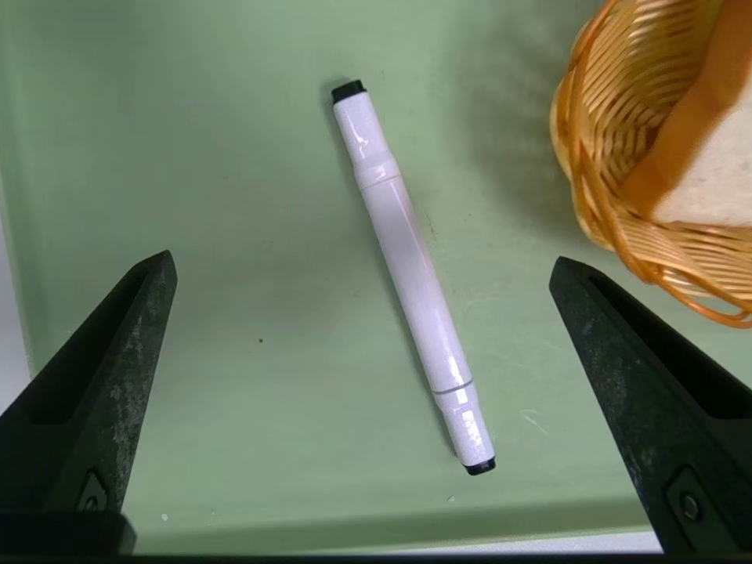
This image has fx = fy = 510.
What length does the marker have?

About 153 mm.

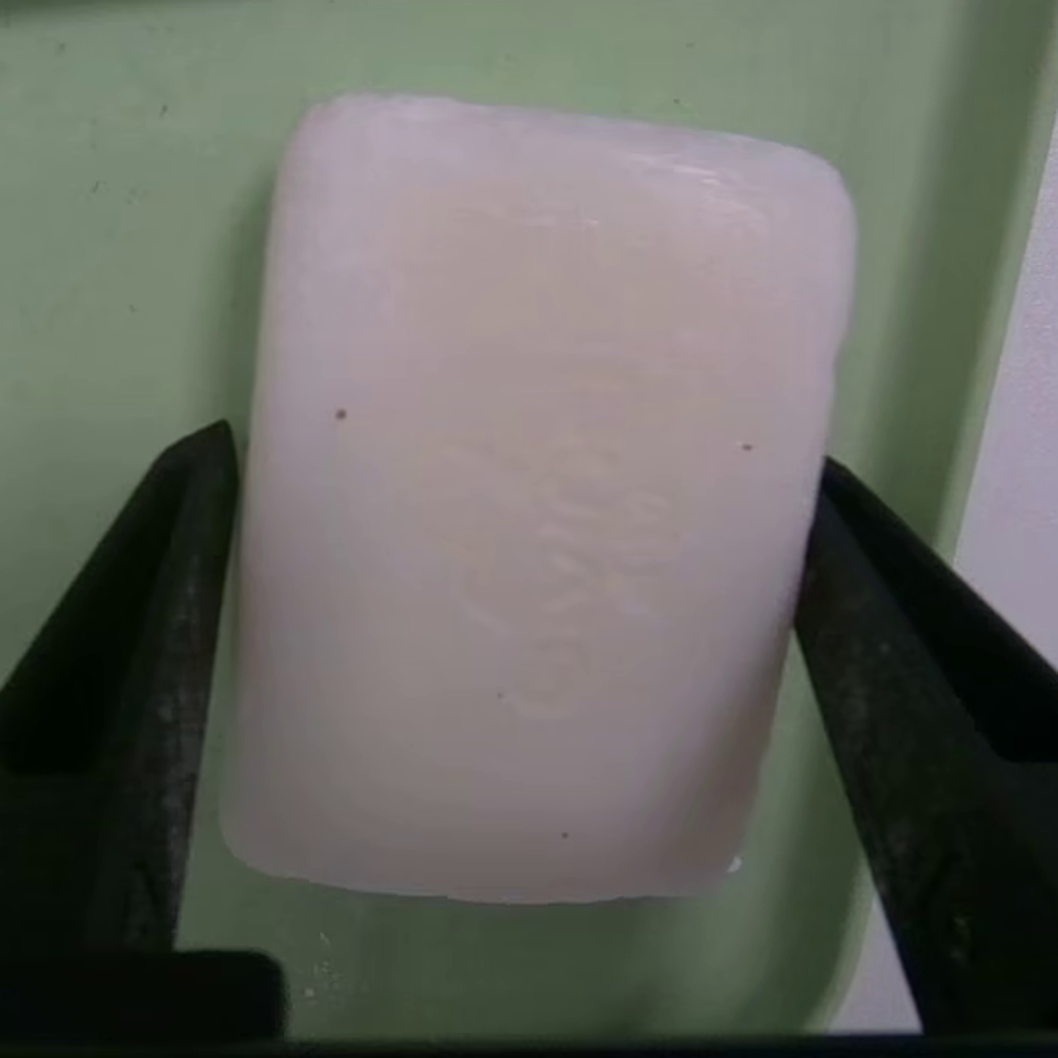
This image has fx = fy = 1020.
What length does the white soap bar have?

About 84 mm.

